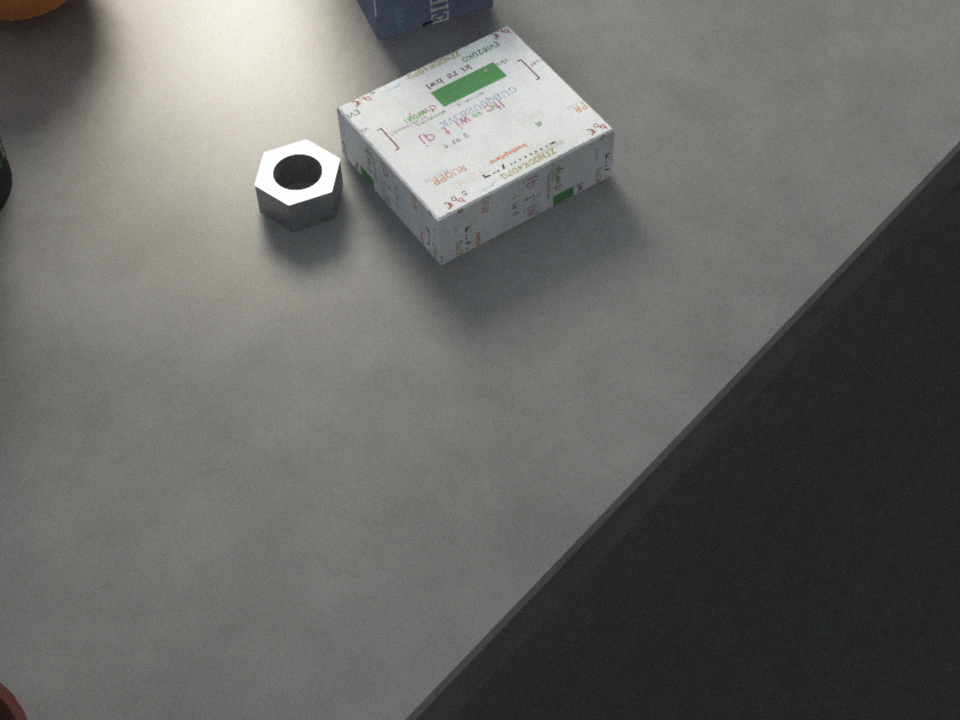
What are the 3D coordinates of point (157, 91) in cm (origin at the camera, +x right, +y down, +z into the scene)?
(-14.3, -11.9, 81.3)

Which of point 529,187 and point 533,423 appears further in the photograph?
point 529,187

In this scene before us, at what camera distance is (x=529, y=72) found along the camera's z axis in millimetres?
774

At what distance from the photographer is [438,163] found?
743mm

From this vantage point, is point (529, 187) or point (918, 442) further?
point (918, 442)

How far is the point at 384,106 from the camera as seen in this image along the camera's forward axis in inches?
30.06

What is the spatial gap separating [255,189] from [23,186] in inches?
3.90

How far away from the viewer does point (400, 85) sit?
77.1cm

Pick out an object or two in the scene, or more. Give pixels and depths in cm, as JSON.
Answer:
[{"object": "nut", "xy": [295, 170], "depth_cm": 77.2}]

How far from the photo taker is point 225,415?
70.5 centimetres

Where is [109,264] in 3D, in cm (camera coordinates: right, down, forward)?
(-15.2, -3.9, 75.2)

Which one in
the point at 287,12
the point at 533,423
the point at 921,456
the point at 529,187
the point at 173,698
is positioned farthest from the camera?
the point at 921,456

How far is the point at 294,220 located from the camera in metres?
0.755

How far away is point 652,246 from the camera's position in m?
0.750

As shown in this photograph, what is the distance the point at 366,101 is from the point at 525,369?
13.9 cm

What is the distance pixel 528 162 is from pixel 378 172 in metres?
0.064

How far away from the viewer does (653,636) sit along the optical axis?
154.7 cm

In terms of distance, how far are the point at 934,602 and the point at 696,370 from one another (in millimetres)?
923
